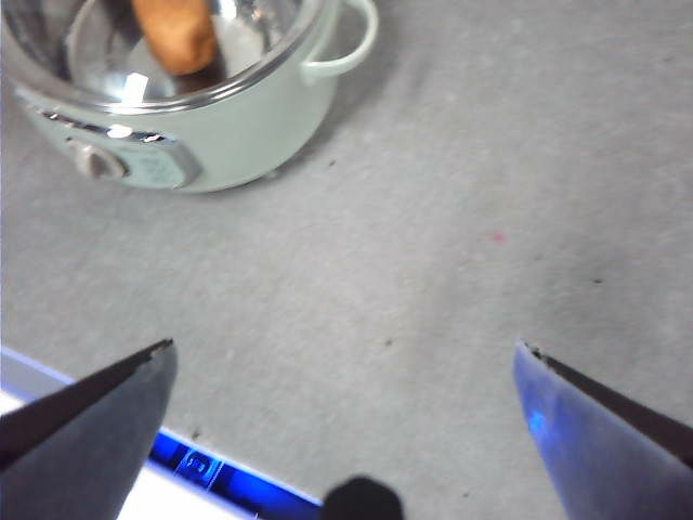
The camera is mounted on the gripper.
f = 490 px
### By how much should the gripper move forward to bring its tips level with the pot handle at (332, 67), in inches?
9.2

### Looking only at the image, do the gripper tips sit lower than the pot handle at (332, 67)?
Yes.

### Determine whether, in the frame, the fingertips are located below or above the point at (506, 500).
Above.

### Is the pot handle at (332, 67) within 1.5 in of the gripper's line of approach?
No.

